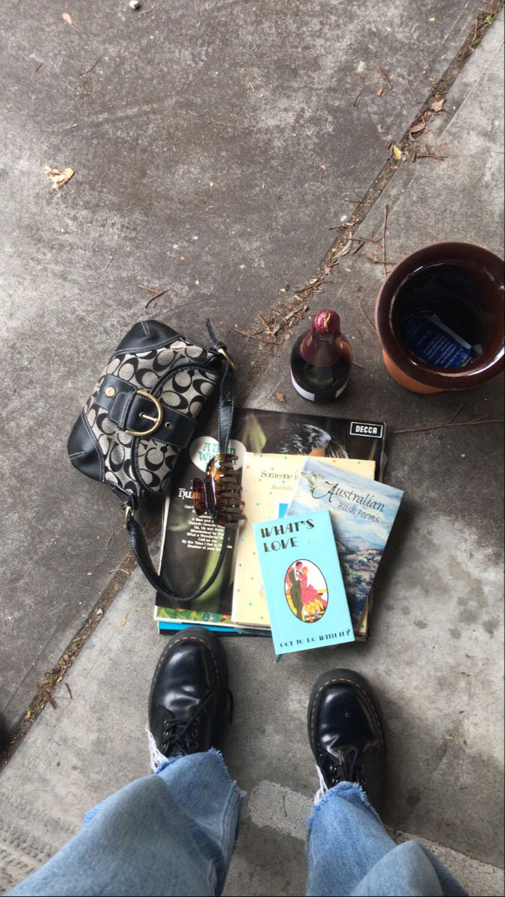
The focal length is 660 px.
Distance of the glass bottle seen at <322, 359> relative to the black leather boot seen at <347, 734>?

51 centimetres

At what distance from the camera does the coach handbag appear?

90 centimetres

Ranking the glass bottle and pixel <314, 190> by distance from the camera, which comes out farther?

Pixel <314, 190>

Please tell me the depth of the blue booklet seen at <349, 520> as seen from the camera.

90 centimetres

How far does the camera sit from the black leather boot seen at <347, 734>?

90 centimetres

